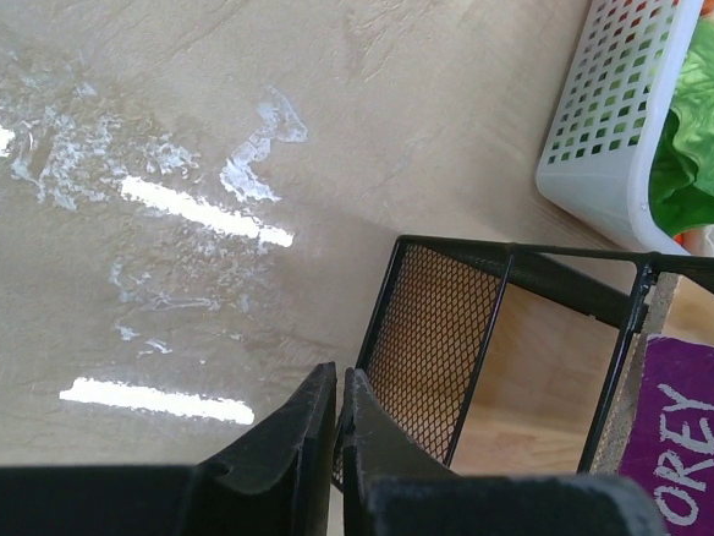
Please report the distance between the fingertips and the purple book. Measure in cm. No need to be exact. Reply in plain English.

roughly 12 cm

